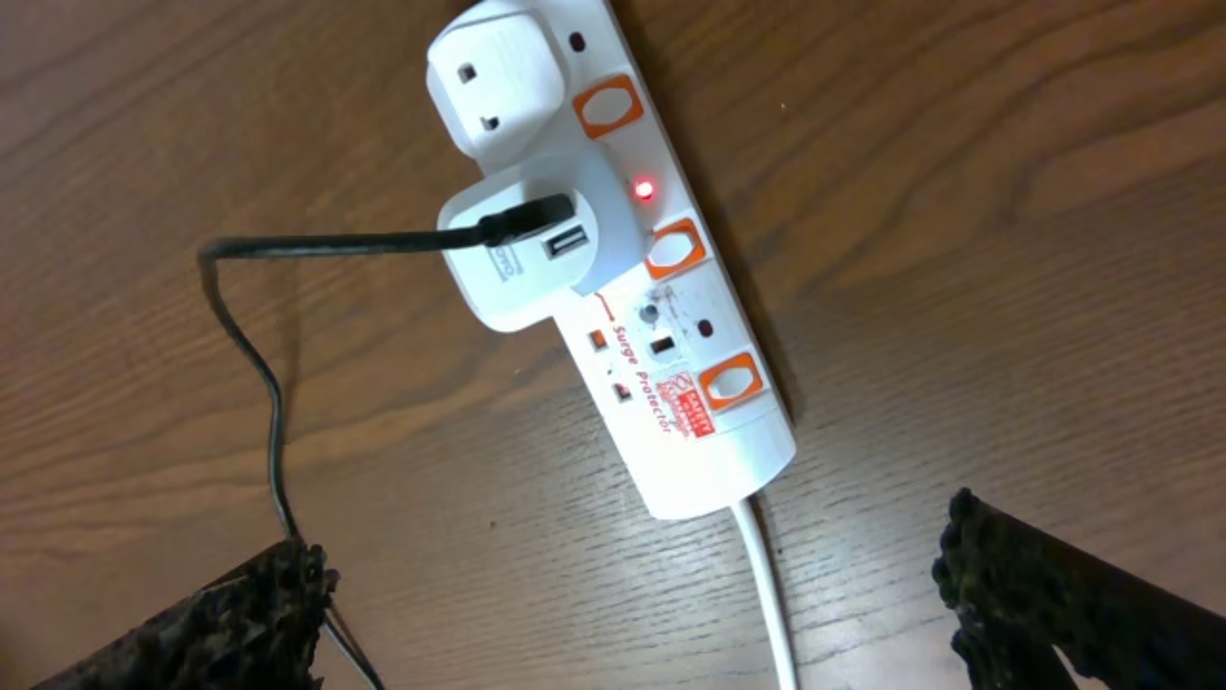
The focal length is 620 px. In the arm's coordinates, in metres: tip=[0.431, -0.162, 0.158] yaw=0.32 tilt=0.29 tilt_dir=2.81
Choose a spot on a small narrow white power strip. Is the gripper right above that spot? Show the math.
Small narrow white power strip: pixel (539, 92)
Where the gripper would land: (699, 341)
Offset right in the picture ≈ -0.057 m
Offset up in the picture ≈ 0.087 m
Picture right, in the arm's axes = (cos(yaw), sin(yaw)) = (cos(0.32), sin(0.32)) = (0.949, 0.315)
Picture up, in the arm's axes = (-sin(yaw), cos(yaw)) = (-0.315, 0.949)
Move = offset right × picture right + offset up × picture up = -0.057 × (0.949, 0.315) + 0.087 × (-0.315, 0.949) = (-0.081, 0.065) m
New position = tip + move = (0.431, -0.162) + (-0.081, 0.065) = (0.350, -0.097) m
Length of the move = √((-0.081)² + 0.065²) = 0.104 m
Lined up (within 0.02 m)? 0.104 ≥ 0.02, so no
